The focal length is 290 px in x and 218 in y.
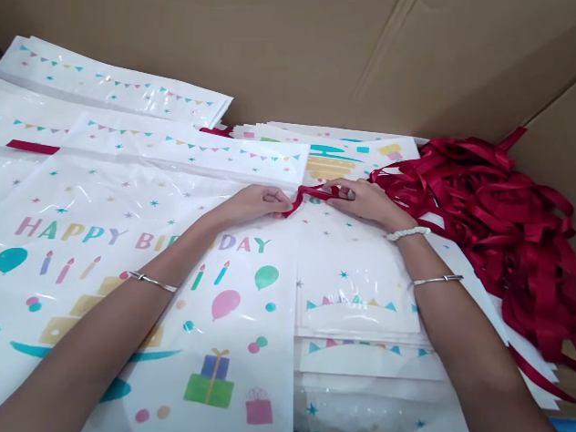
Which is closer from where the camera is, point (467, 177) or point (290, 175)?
point (290, 175)

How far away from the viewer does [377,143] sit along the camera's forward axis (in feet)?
2.068

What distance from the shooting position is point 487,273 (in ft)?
1.530

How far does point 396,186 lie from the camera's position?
54.9cm

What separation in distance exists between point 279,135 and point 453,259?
0.454 metres

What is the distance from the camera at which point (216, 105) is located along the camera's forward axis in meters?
0.495

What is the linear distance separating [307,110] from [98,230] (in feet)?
1.593

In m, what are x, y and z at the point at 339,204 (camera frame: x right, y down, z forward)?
(0.084, -0.028, 0.473)

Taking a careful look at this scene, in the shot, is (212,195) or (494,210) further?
(494,210)

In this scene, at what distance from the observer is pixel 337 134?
64.0 cm

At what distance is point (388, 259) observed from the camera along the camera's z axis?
16.21 inches

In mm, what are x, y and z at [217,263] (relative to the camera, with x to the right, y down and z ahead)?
(-87, 74, 368)

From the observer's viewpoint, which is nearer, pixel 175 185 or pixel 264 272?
pixel 264 272

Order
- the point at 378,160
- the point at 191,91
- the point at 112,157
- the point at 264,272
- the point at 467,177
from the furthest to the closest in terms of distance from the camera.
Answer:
1. the point at 378,160
2. the point at 467,177
3. the point at 191,91
4. the point at 112,157
5. the point at 264,272

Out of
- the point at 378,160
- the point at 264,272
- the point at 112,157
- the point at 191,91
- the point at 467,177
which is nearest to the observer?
the point at 264,272

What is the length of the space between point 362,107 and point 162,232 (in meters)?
0.497

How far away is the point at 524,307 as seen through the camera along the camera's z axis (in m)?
0.421

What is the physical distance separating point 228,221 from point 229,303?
0.125m

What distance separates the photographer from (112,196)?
1.333 ft

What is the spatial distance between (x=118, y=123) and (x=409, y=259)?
0.530 m

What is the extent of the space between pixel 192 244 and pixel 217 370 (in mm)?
167

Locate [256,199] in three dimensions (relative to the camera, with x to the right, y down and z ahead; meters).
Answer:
(-0.046, -0.034, 0.408)

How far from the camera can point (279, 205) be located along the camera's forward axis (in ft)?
1.375
